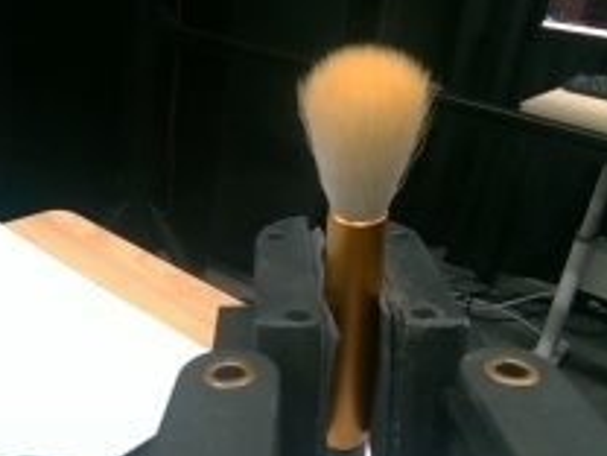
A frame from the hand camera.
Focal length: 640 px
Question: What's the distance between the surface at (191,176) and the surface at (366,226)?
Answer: About 1.57 metres

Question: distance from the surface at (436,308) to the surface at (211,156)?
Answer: About 1.53 metres

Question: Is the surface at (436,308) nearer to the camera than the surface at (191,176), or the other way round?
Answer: The surface at (436,308)

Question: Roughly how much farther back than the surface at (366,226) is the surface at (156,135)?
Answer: About 1.48 metres

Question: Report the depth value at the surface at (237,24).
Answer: About 1.50 metres

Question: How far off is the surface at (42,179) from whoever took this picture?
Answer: About 1.49 metres

